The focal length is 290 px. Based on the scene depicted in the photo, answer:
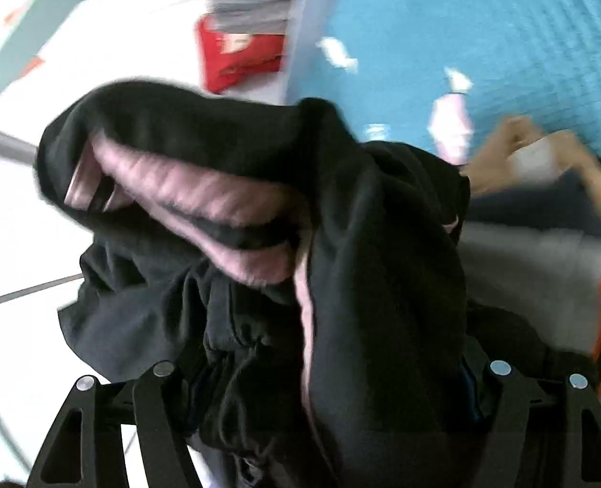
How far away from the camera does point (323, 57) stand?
457 mm

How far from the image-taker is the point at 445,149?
0.271 meters

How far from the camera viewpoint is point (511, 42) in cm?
14.2

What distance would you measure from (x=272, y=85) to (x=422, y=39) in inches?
25.55

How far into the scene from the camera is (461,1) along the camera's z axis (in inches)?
6.26

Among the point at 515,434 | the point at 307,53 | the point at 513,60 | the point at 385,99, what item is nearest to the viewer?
the point at 515,434

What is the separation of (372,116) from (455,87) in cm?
17.1

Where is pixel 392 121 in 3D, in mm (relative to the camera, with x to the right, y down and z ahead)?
(119, -161, 346)

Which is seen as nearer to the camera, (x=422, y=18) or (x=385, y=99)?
(x=422, y=18)

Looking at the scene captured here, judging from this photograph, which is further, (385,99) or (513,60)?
(385,99)

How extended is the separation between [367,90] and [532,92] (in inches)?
10.33

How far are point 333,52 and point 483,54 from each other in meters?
0.310

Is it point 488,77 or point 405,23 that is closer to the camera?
point 488,77

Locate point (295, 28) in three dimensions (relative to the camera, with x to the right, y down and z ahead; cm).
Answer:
(-2.2, -46.0, 50.5)

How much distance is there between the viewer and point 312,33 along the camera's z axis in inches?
17.71

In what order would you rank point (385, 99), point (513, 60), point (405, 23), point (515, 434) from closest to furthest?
point (515, 434) → point (513, 60) → point (405, 23) → point (385, 99)

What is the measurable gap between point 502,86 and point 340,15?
29.5cm

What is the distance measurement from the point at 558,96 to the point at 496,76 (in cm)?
6.3

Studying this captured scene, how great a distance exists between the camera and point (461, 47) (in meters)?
0.192

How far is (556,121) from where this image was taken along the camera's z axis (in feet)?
0.452

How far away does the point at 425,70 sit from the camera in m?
0.251

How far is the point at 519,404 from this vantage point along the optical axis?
0.052 meters

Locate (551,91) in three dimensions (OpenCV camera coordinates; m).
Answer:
(0.178, -0.111, 0.131)
